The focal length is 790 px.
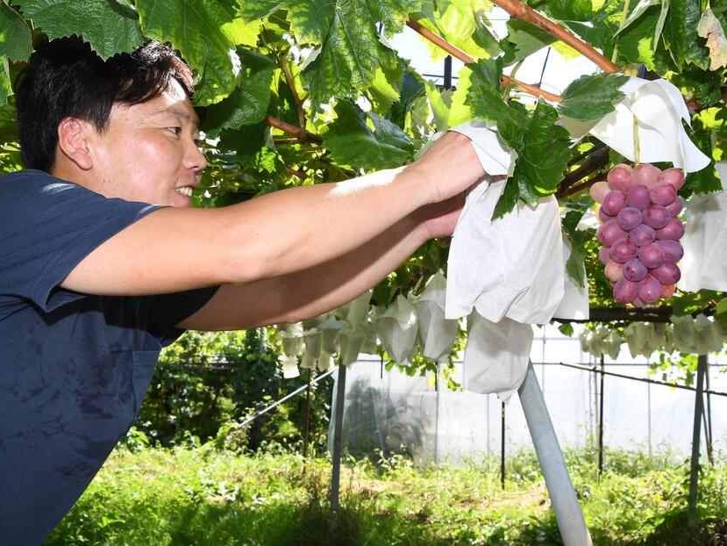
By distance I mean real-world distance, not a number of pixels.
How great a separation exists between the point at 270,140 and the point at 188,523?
224 inches

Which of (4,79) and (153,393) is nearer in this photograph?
(4,79)

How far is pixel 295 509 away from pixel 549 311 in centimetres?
640

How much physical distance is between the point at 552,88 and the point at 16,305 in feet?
3.08

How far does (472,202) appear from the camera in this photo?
3.68ft

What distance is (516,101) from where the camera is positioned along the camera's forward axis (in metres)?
1.07

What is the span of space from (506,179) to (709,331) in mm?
4828

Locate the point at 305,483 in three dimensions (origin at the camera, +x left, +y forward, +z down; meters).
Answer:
(0.62, 8.43, 2.25)

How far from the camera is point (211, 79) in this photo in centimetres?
114

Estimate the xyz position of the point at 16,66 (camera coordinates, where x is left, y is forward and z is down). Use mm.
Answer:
(734, 1672, -437)

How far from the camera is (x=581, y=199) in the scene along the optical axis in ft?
6.44

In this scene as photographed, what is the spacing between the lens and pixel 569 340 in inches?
527

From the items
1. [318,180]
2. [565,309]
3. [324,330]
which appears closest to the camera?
[565,309]

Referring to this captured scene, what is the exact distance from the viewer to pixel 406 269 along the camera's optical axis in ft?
11.0

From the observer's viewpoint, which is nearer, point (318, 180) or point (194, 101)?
point (194, 101)

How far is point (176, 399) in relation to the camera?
37.1 feet

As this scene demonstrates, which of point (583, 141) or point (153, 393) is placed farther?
point (153, 393)

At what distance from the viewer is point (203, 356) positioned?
39.0 feet

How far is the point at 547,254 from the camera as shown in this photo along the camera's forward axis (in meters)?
1.15

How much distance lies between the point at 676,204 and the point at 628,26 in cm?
25

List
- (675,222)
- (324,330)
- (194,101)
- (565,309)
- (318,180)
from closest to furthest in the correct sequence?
(675,222), (194,101), (565,309), (318,180), (324,330)

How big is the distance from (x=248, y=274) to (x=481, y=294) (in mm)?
332

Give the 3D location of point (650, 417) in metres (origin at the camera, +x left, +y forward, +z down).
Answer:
(-4.32, 11.78, 2.17)
